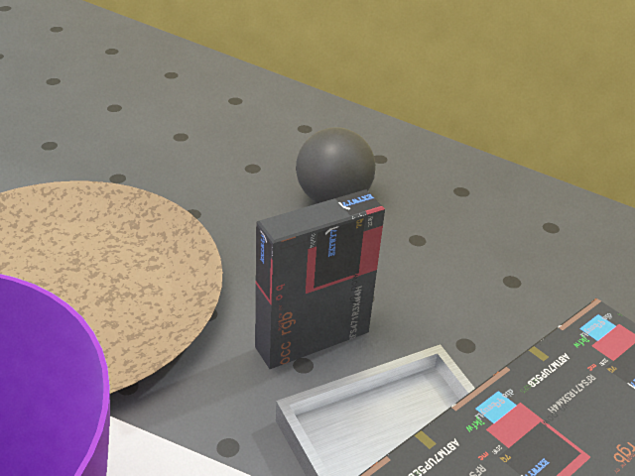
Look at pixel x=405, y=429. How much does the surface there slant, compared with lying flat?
0 degrees.

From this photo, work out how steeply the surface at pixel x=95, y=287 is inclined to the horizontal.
0 degrees.

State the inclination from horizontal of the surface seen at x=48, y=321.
85 degrees.

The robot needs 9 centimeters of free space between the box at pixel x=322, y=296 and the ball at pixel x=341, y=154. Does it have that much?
No.

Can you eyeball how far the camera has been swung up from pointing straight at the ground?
50 degrees.

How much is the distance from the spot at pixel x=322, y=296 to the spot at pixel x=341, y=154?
10 centimeters.

